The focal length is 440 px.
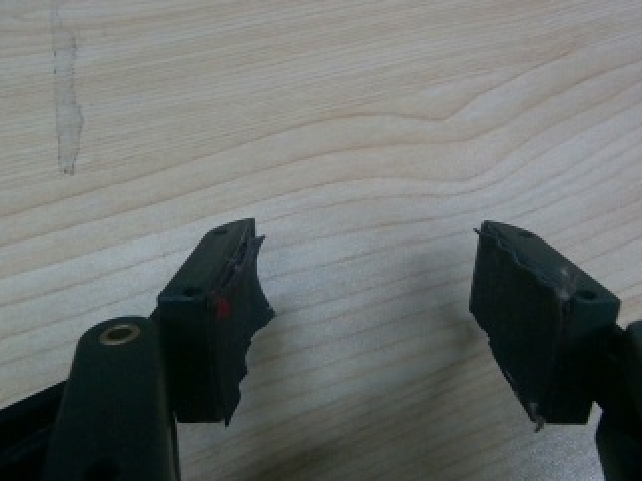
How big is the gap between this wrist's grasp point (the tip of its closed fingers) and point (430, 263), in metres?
0.023

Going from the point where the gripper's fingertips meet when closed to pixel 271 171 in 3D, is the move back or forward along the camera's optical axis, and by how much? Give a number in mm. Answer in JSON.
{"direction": "forward", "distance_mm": 28}

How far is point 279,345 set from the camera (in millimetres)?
116

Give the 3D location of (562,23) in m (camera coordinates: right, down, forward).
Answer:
(0.094, -0.084, 0.166)

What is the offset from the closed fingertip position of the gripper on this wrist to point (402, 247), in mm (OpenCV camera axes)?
(13, -5, 14)

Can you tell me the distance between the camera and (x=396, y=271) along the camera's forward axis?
12.4 centimetres

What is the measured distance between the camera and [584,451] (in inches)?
3.97

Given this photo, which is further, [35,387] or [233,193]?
[233,193]

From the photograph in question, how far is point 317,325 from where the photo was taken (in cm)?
11.8

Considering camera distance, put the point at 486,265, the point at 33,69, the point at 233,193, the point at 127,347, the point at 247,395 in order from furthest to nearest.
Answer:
the point at 33,69, the point at 233,193, the point at 247,395, the point at 486,265, the point at 127,347

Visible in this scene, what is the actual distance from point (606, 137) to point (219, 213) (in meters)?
0.128

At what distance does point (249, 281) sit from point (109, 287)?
0.192ft

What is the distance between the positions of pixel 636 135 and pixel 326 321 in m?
0.119

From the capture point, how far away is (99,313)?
0.402ft

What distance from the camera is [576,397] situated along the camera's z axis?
0.071 metres

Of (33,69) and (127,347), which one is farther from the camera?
(33,69)

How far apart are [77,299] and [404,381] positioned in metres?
0.094

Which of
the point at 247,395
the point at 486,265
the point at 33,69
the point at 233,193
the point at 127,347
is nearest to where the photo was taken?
the point at 127,347

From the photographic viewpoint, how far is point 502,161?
0.138m

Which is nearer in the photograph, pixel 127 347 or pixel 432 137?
pixel 127 347

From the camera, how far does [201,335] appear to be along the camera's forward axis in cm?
7.1

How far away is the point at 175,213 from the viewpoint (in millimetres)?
136

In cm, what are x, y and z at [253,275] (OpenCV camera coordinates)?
(-1.4, 0.7, 9.3)

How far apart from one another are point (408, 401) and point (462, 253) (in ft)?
0.147

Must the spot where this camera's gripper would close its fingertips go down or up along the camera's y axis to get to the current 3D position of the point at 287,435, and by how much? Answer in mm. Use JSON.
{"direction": "down", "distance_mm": 40}

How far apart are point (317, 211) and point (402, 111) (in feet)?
0.161

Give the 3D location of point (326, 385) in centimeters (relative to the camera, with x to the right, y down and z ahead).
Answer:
(0.1, 3.7, 11.1)
